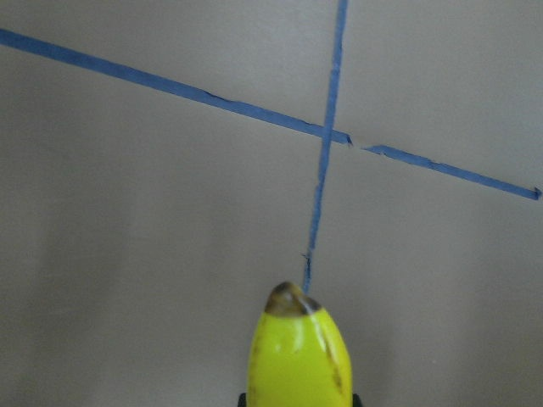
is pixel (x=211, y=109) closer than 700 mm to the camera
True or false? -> true
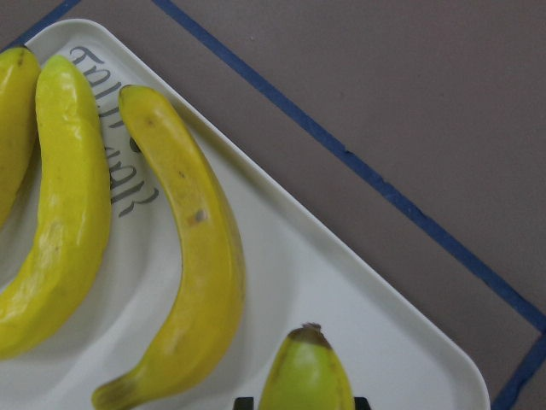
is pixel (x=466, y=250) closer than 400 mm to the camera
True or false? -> true
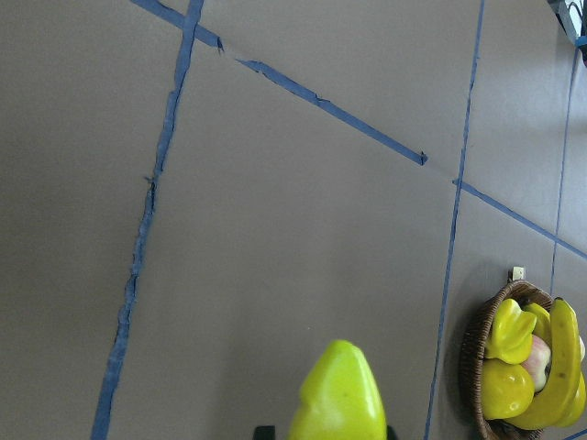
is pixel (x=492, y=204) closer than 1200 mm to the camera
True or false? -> true
